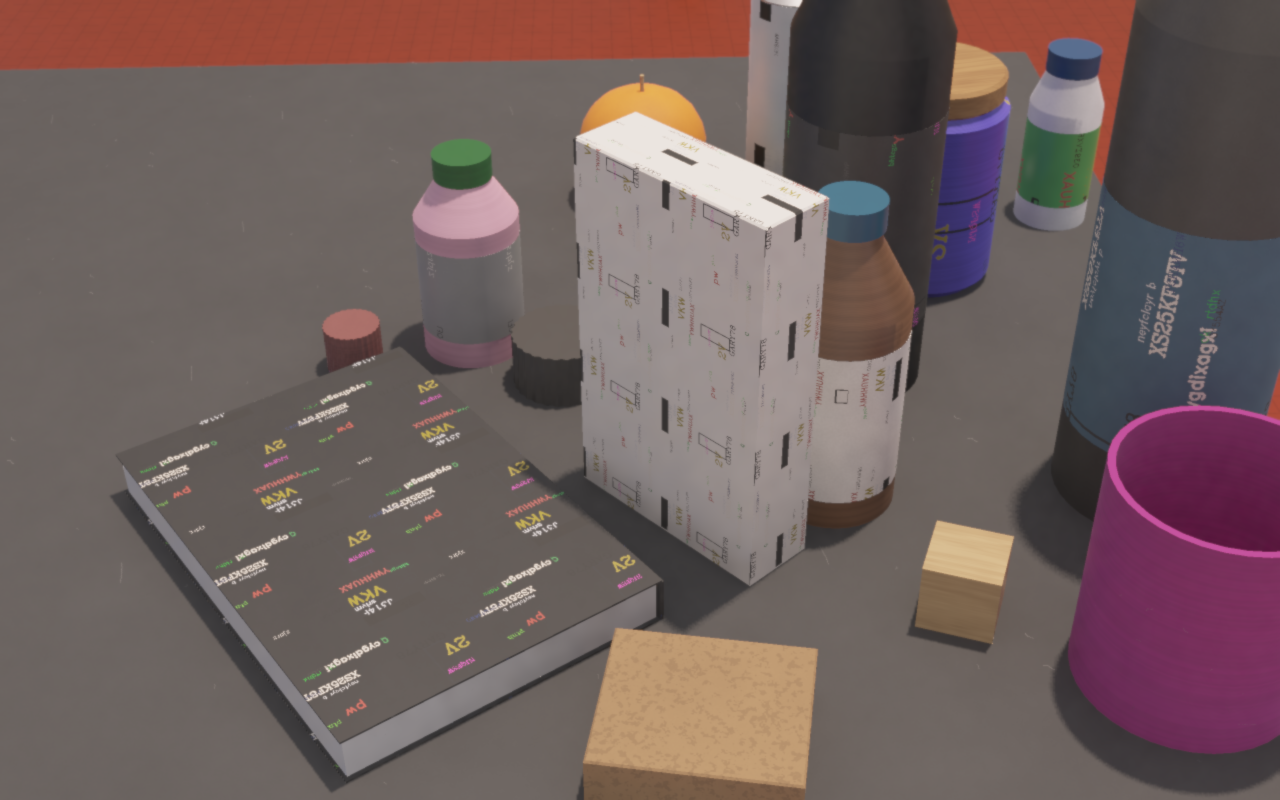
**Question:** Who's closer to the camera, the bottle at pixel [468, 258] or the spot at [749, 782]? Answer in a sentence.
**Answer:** The spot at [749, 782] is closer.

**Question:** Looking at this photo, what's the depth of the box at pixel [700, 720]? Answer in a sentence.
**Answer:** That's 59.8 cm.

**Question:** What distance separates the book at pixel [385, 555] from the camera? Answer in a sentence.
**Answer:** The book at pixel [385, 555] sits about 67.8 cm away.

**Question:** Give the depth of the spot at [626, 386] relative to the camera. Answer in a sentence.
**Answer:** The camera is 70.0 cm from the spot at [626, 386].

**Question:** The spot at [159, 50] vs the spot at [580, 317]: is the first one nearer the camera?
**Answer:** nope

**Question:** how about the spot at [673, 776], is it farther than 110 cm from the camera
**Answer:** nope

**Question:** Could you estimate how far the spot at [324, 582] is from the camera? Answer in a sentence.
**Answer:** That's 66.4 cm.

